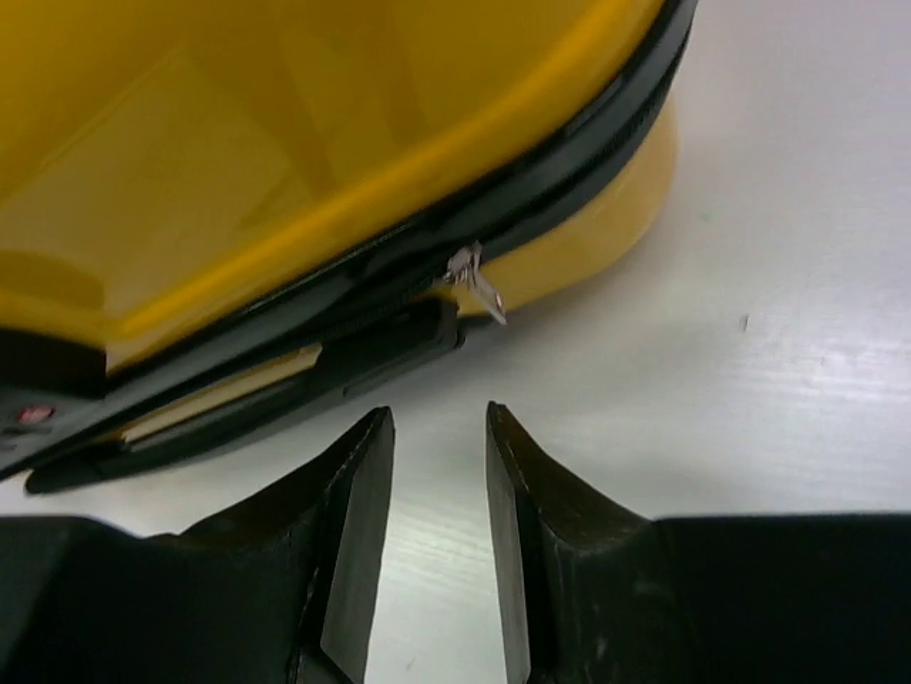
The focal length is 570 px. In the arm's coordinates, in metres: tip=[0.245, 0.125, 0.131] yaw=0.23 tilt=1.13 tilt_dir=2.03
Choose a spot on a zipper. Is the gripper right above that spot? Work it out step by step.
Zipper: at (463, 270)
Going straight down, the gripper lands at: (563, 439)
Gap right in the picture ≈ 0.008 m (measured in the arm's xy plane; from this camera angle, the point appears left of the landing spot)
Gap up in the picture ≈ 0.040 m
Picture right, in the arm's axes = (cos(yaw), sin(yaw)) = (cos(0.23), sin(0.23)) = (0.974, 0.228)
Picture up, in the arm's axes = (-sin(yaw), cos(yaw)) = (-0.228, 0.974)
Move = gap right · picture right + gap up · picture up = 0.008 · (0.974, 0.228) + 0.040 · (-0.228, 0.974) = (-0.001, 0.041) m
Goal = tip + move = (0.245, 0.125) + (-0.001, 0.041) = (0.244, 0.166) m
Length of the move = √((-0.001)² + 0.041²) = 0.041 m
Lined up (within 0.02 m)? 0.041 ≥ 0.02, so no
